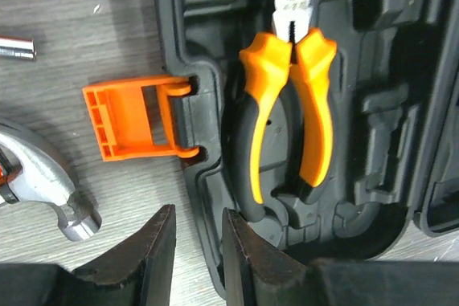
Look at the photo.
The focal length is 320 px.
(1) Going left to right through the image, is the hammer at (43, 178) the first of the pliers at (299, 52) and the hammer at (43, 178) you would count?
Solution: yes
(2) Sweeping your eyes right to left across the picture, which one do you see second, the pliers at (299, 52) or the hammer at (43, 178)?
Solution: the hammer
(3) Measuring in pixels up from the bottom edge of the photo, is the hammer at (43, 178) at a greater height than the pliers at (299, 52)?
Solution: no
